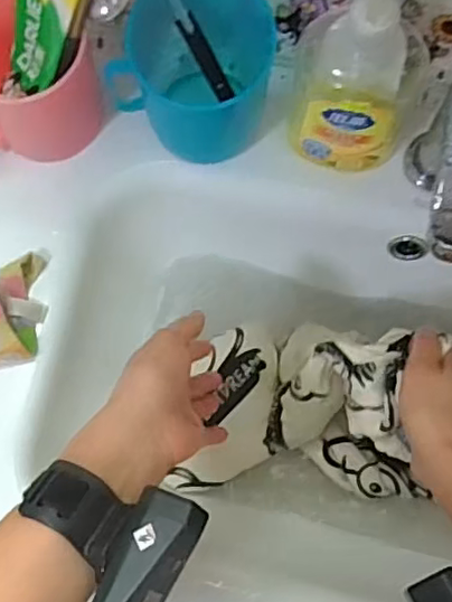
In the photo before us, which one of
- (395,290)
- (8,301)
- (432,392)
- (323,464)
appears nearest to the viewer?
(432,392)

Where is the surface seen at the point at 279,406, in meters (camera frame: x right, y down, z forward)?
(0.044, 0.087, 0.552)

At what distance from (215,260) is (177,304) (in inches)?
2.18

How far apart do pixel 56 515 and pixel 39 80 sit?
343 mm

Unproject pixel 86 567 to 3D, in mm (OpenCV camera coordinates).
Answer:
(-71, 135, 326)

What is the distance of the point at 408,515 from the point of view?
57.1 cm

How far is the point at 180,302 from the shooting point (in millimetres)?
615

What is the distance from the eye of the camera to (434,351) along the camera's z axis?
46.5cm

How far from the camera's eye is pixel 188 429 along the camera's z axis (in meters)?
0.399

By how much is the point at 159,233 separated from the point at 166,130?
0.350 feet

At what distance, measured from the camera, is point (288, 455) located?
58.6cm

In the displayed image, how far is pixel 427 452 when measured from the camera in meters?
0.418

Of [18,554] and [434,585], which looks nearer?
[18,554]

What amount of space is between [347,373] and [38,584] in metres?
0.264

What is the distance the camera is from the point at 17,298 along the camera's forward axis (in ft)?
1.730

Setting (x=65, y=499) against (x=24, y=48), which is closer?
(x=65, y=499)

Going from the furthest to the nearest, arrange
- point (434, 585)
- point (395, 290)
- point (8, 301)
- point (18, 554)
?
point (395, 290), point (8, 301), point (434, 585), point (18, 554)

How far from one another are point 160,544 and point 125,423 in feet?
0.250

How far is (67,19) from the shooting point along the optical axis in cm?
49.5

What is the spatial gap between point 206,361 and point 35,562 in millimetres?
281

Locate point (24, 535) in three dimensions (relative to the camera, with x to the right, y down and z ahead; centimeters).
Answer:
(-9.9, 11.4, 31.5)

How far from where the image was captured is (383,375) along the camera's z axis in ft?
1.525

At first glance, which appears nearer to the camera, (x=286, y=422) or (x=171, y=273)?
(x=286, y=422)
